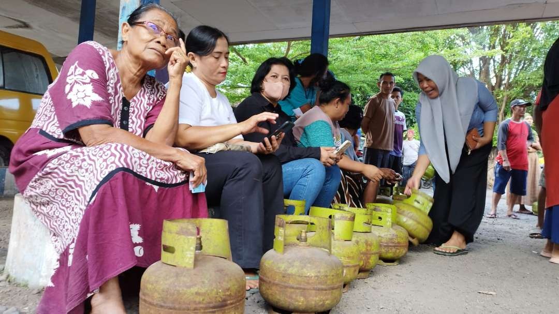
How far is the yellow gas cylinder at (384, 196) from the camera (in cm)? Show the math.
Opposite edges: (375, 200), (392, 200)
Physical size ≈ 18.2 cm
Apparent size = 392 - 375 = 17 px
Focal length ≈ 430 px
Distance = focal length × physical size / apparent size = 430 × 18.2 / 17 = 460.4 cm
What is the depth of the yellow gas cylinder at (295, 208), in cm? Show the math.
Opposite edges: (283, 205), (305, 205)
Physical size ≈ 13.6 cm
Apparent size = 305 - 283 = 22 px
Distance = focal length × physical size / apparent size = 430 × 13.6 / 22 = 265.8 cm
